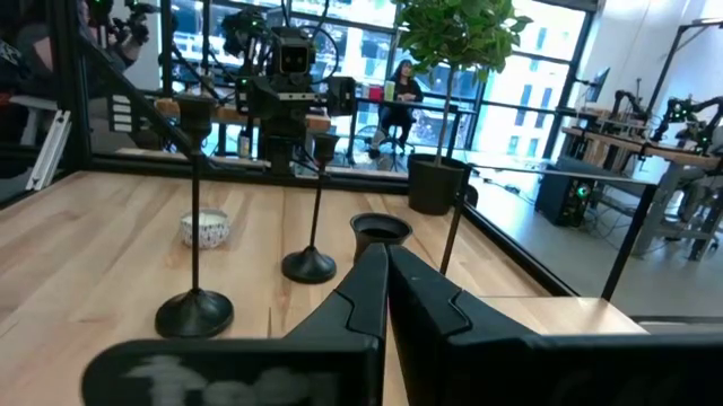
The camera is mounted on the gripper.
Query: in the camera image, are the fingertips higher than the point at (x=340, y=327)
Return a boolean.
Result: true
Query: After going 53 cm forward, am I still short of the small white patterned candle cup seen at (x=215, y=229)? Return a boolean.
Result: false
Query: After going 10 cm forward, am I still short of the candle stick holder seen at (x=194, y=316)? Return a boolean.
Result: true
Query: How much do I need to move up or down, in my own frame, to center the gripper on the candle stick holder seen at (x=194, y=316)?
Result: down: 16 cm
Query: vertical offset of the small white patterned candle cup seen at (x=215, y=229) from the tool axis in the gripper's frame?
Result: down: 14 cm
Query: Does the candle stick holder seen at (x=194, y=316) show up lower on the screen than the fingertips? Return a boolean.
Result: true
